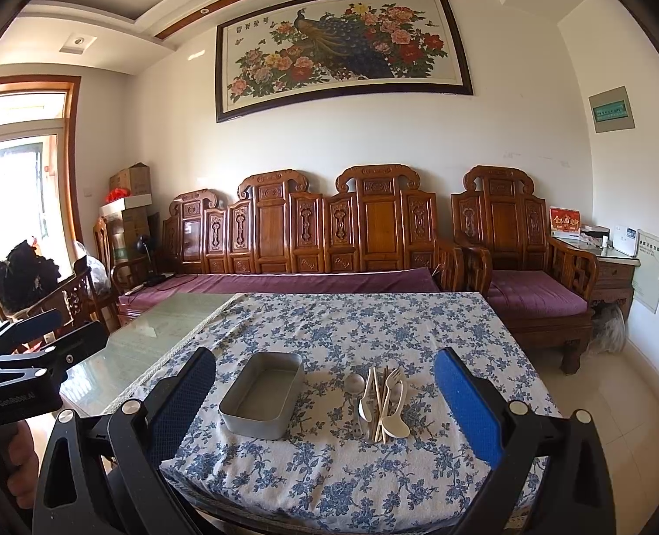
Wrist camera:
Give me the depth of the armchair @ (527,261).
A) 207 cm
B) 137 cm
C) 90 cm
B)
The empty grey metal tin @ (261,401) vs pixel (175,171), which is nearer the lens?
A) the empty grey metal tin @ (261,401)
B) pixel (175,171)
A)
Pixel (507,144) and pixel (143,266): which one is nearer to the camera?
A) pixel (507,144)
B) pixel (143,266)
A)
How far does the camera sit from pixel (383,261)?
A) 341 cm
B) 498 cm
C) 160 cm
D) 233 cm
C)
